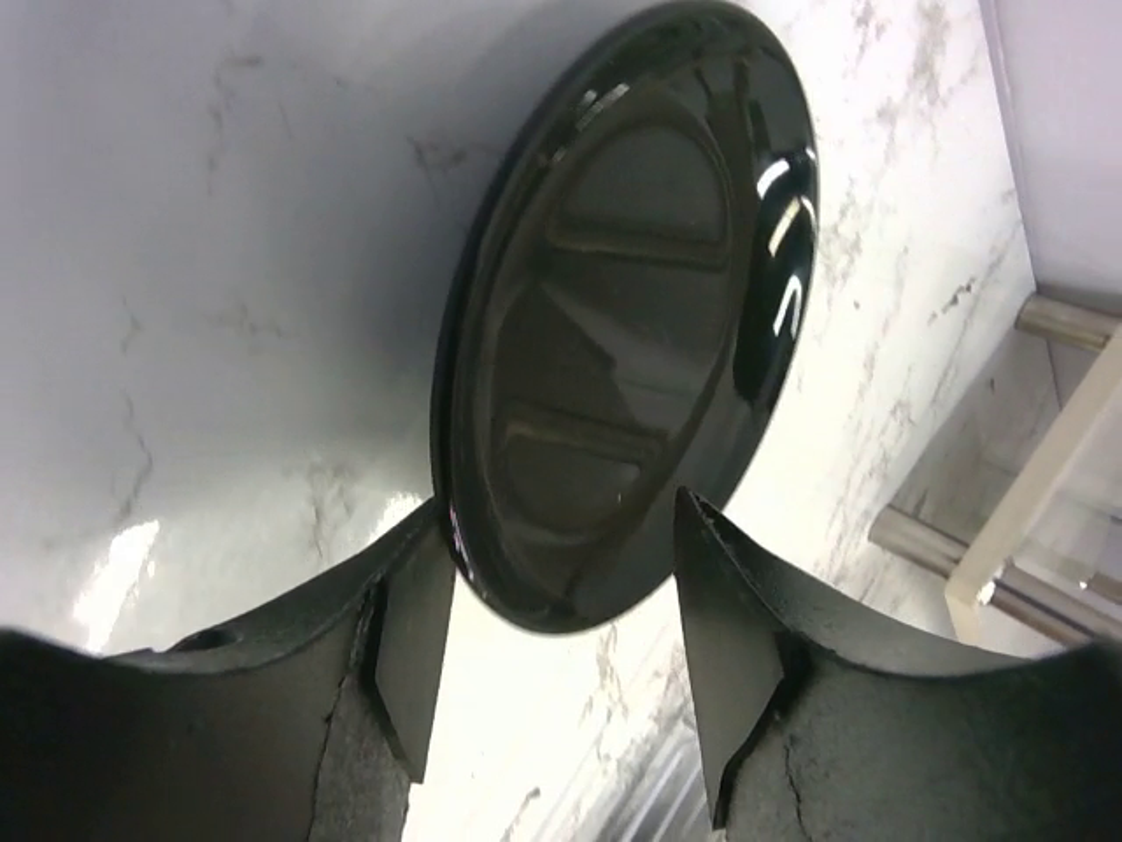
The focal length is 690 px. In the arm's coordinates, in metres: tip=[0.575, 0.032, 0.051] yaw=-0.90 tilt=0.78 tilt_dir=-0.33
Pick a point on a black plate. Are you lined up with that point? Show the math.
Black plate: pixel (628, 299)
Spot straight below the gripper: (511, 473)
Offset right in the picture ≈ 0.040 m
Offset up in the picture ≈ 0.032 m
Picture right, in the arm's axes = (cos(yaw), sin(yaw)) = (cos(-0.90), sin(-0.90)) = (0.622, -0.783)
Picture up, in the arm's axes = (-sin(yaw), cos(yaw)) = (0.783, 0.622)
Move = offset right · picture right + offset up · picture up = 0.040 · (0.622, -0.783) + 0.032 · (0.783, 0.622) = (0.050, -0.011) m
New position = tip + move = (0.575, 0.032) + (0.050, -0.011) = (0.625, 0.021) m
Length of the move = √(0.050² + (-0.011)²) = 0.051 m
Lined up (within 0.02 m)? 0.051 ≥ 0.02, so no
